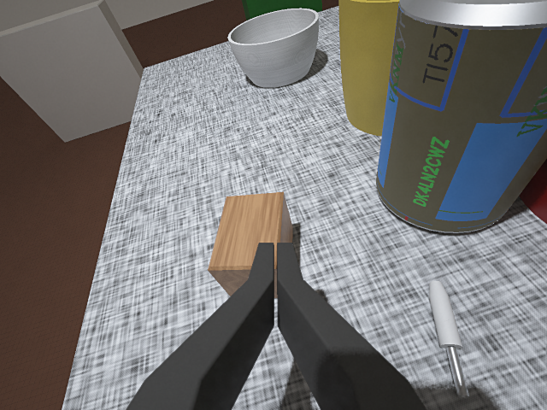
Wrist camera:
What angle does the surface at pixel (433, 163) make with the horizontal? ~90°
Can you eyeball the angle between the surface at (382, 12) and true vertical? ~0°
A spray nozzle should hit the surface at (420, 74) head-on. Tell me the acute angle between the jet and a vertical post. ~90°
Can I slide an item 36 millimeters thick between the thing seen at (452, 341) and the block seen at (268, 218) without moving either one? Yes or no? yes
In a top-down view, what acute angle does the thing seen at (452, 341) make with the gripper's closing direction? ~82°
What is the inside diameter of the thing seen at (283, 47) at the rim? ~95 millimeters
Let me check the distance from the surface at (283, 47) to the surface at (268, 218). ~208 millimeters
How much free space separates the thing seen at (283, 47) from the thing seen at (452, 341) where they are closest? ~245 millimeters
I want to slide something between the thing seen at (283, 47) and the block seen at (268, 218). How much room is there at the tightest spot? ~187 millimeters
